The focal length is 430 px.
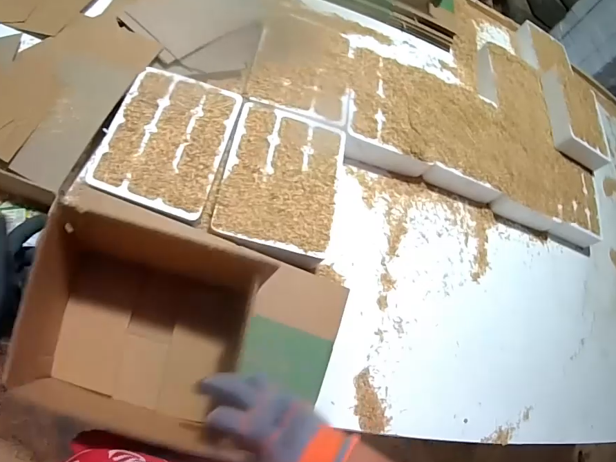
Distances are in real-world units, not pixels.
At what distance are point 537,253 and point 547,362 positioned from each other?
0.255 metres

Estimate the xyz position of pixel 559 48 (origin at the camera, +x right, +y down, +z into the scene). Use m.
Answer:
(0.884, -0.631, 1.178)

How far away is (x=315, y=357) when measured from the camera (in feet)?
1.944

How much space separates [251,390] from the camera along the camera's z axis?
1.256ft

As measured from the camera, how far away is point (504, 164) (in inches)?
32.91

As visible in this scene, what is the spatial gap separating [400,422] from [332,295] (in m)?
0.265

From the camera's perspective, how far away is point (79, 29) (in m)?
0.684

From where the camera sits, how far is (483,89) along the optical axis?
0.984 metres

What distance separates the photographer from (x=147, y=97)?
2.090 feet

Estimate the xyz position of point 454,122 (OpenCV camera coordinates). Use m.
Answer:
(0.305, -0.222, 0.817)

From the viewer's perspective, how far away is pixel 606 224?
41.89 inches

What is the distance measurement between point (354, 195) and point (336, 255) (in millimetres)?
121

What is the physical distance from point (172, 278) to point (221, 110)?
11.79 inches

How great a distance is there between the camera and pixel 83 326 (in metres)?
0.506

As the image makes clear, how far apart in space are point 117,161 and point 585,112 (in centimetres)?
110.3

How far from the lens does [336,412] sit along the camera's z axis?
2.085ft

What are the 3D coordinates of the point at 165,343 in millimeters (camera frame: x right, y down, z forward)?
(-187, 148, 526)
